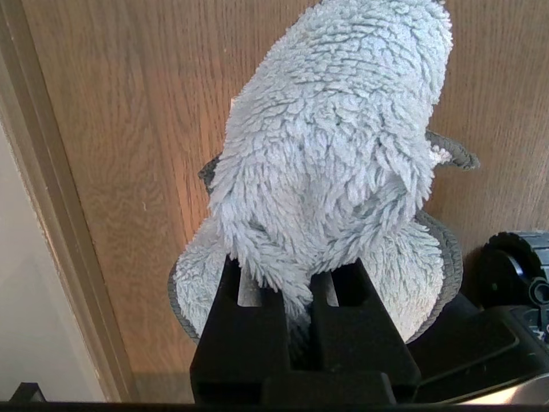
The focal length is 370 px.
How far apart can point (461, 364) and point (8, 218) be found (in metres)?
0.470

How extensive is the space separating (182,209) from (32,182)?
0.596 feet

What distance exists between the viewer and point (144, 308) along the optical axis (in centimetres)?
58.6

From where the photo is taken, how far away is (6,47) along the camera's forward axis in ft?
1.160

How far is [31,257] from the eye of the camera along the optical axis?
1.347ft

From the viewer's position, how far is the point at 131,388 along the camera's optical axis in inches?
25.57

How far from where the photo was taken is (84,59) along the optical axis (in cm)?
40.5

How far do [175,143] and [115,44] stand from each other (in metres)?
0.127

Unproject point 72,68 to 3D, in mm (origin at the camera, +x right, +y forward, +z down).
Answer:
(-227, 408, -154)

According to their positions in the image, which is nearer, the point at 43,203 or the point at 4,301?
the point at 4,301

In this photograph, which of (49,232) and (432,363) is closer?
(432,363)

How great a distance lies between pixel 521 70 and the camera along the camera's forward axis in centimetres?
43.9

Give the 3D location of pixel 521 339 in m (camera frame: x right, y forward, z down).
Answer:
(0.215, 0.336, 0.116)

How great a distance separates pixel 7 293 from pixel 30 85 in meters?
0.223

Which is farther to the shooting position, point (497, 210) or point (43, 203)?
point (497, 210)

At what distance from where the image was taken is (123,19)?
39.1cm

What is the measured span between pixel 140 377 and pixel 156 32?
1.903ft

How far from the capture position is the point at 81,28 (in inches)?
15.36

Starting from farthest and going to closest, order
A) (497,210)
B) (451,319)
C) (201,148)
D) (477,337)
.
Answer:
(497,210) > (201,148) > (451,319) > (477,337)

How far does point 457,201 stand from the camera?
1.703ft

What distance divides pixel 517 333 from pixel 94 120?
1.616 feet

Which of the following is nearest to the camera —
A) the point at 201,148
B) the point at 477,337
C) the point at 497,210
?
the point at 477,337

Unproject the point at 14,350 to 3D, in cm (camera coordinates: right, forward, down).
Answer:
(-28.5, 38.6, 15.8)
